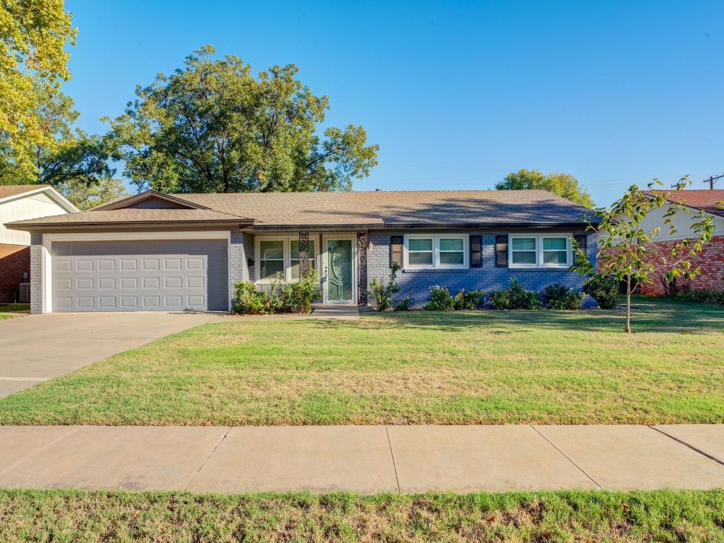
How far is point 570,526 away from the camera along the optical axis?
2915 mm

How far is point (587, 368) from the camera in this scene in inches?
264

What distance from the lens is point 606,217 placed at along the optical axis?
32.6ft

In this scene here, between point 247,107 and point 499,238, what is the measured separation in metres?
16.5

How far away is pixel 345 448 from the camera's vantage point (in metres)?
4.03

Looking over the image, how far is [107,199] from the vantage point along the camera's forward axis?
2060 inches

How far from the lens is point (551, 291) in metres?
15.6

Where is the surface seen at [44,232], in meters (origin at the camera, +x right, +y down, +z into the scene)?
(-10.26, -1.25, 15.13)

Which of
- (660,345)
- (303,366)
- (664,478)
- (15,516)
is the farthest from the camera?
(660,345)

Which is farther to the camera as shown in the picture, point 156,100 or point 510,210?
point 156,100

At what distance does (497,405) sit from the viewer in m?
5.08

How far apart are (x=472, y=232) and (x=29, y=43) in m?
16.7

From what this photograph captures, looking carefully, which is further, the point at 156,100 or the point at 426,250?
the point at 156,100

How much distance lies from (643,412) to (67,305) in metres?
16.3

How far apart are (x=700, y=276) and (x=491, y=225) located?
9848 mm

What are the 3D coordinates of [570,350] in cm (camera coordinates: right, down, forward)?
(340, 130, 795)

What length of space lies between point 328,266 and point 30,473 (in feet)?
44.5

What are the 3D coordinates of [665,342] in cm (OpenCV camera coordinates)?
(542, 127, 876)

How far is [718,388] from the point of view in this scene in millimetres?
5745

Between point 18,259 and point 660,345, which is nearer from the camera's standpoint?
point 660,345

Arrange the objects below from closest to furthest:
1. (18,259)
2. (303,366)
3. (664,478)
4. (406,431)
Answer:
(664,478) < (406,431) < (303,366) < (18,259)

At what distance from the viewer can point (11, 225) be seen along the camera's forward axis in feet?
47.8

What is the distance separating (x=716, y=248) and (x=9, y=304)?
2826 centimetres
